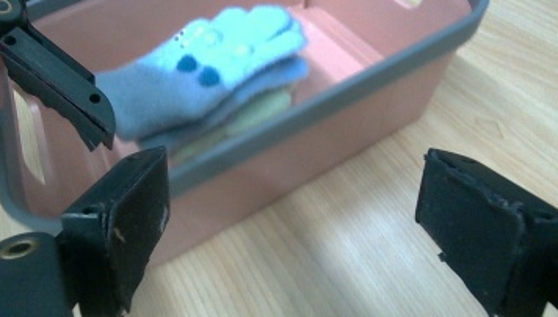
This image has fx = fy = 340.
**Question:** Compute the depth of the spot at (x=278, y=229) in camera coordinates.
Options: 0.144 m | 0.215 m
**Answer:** 0.215 m

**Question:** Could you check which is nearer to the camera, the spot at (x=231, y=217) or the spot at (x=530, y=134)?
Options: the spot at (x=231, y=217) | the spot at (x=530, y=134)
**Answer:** the spot at (x=231, y=217)

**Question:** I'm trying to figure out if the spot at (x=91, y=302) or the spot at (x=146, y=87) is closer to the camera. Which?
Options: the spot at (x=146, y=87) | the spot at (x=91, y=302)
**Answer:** the spot at (x=91, y=302)

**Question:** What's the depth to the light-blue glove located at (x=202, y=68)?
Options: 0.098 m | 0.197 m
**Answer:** 0.197 m

